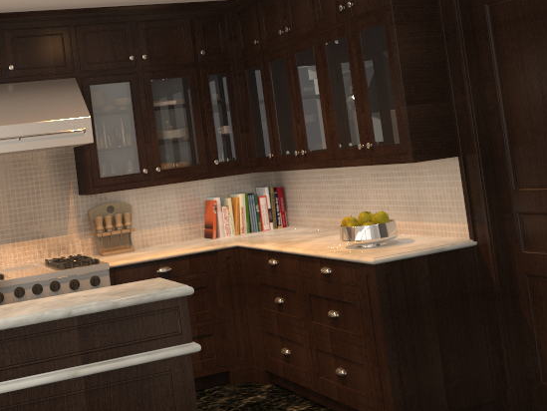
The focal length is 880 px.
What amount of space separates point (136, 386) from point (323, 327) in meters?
2.27

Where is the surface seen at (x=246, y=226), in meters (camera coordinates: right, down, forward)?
(-0.20, 0.15, 6.41)

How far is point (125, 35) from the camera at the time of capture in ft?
19.3

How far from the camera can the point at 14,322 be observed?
266cm

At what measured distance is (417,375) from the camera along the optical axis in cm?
452

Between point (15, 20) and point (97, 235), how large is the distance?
61.2 inches

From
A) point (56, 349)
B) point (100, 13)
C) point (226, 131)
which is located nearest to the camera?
point (56, 349)

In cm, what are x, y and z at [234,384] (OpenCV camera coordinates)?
(-26, 115, 591)

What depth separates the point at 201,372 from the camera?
583 cm

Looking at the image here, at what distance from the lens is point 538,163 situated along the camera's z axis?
4297 millimetres

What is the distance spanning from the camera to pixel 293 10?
17.8 ft

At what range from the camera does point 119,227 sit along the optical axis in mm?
6073

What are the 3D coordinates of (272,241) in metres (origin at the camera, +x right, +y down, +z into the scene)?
(-0.01, 0.23, 5.67)

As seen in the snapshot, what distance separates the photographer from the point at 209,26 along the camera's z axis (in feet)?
20.2

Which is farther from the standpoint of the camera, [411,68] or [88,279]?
[88,279]

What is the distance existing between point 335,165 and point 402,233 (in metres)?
0.55

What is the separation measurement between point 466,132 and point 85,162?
2.55 meters

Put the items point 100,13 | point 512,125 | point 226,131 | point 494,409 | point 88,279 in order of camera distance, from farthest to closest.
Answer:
point 226,131 > point 100,13 > point 88,279 > point 494,409 > point 512,125

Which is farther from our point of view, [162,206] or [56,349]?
[162,206]

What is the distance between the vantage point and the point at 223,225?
6340 mm

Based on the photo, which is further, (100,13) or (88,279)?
(100,13)

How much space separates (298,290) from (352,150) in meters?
0.88

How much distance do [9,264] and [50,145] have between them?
0.99 m
